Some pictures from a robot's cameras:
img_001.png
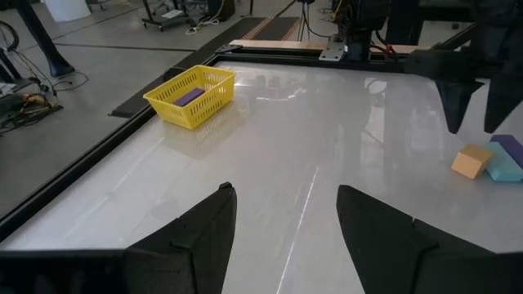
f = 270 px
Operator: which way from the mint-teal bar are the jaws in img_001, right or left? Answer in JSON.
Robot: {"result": "left"}
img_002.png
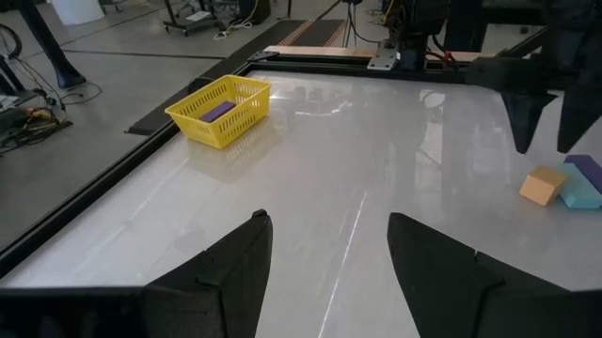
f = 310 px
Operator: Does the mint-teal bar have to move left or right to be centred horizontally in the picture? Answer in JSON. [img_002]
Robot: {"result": "left"}
